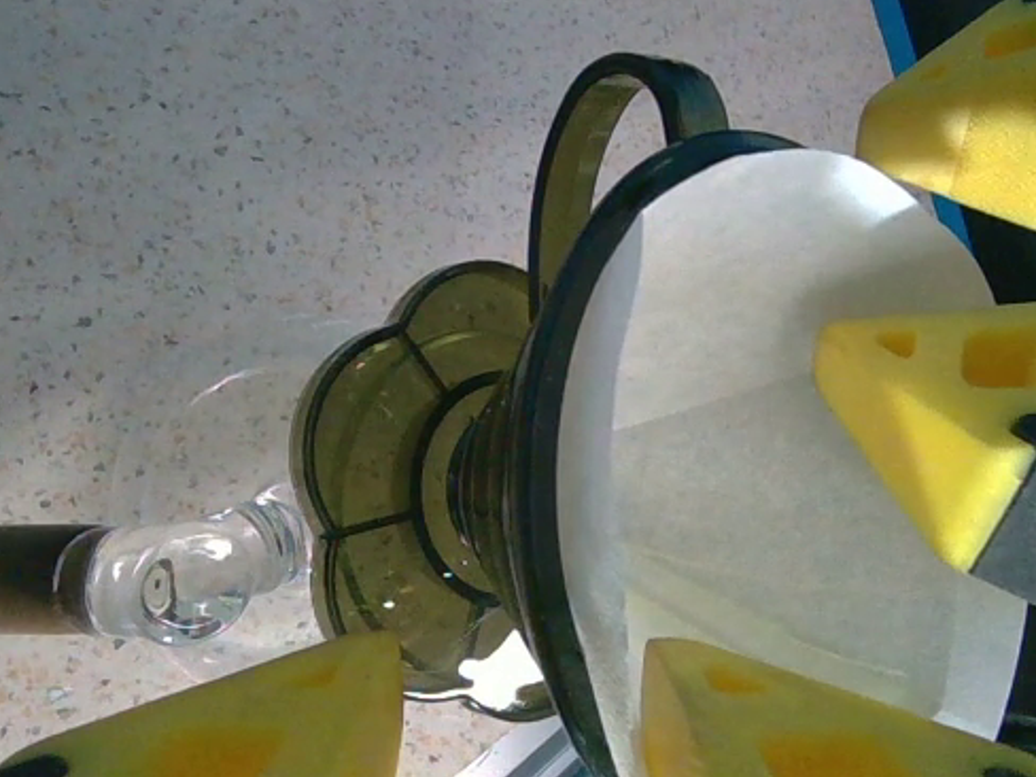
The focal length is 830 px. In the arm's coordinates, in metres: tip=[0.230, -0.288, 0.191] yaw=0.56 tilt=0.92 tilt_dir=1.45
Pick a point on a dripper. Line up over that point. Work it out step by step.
Dripper: at (542, 506)
Going straight down, the gripper lands at: (520, 680)
Offset right in the image ≈ -0.004 m
Offset up in the image ≈ 0.019 m
Image right, in the arm's axes = (cos(yaw), sin(yaw)) = (cos(0.56), sin(0.56)) = (0.847, 0.531)
Image up, in the arm's axes = (-sin(yaw), cos(yaw)) = (-0.531, 0.847)
Move = offset right × image right + offset up × image up = -0.004 × (0.847, 0.531) + 0.019 × (-0.531, 0.847) = (-0.013, 0.014) m
New position = tip + move = (0.230, -0.288) + (-0.013, 0.014) = (0.217, -0.274) m
Distance to move = √((-0.013)² + 0.014²) = 0.019 m
Lined up to begin with (within 0.02 m)? 0.019 < 0.02, so yes
